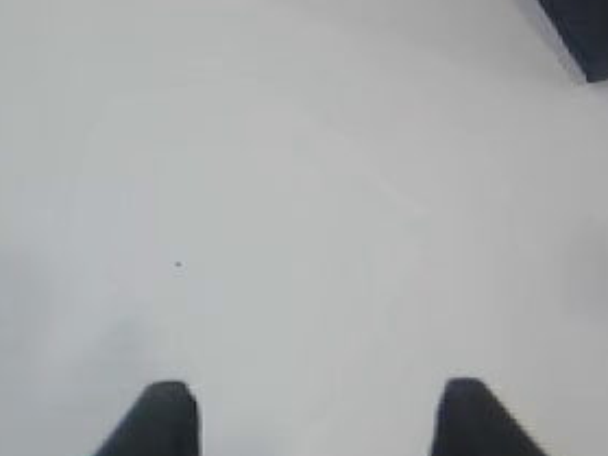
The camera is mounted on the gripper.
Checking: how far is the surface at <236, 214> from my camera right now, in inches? Looks like 17.1 in.
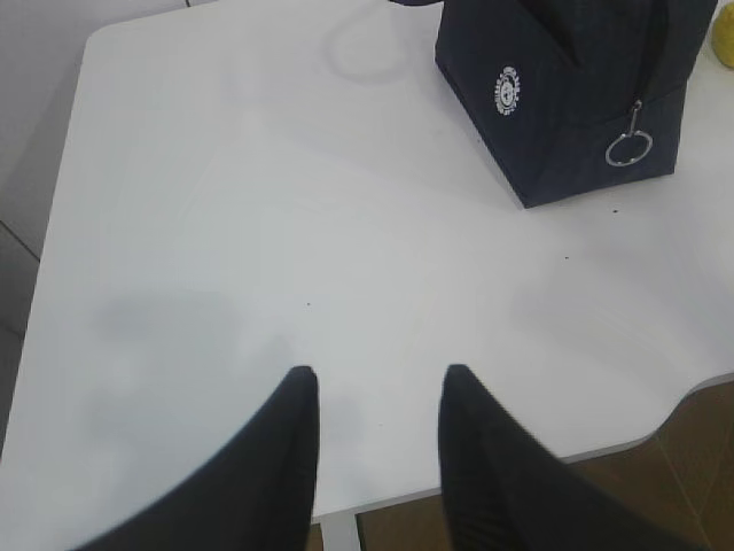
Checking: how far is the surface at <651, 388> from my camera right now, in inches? Looks like 13.9 in.
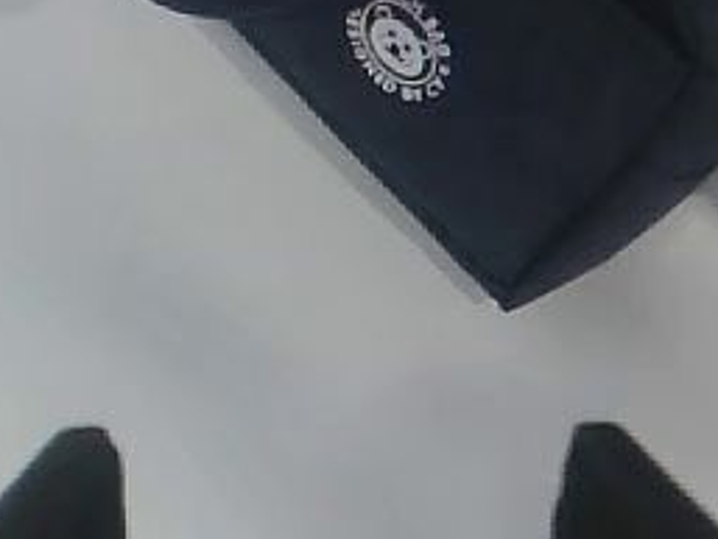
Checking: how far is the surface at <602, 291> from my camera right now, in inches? Looks like 16.1 in.
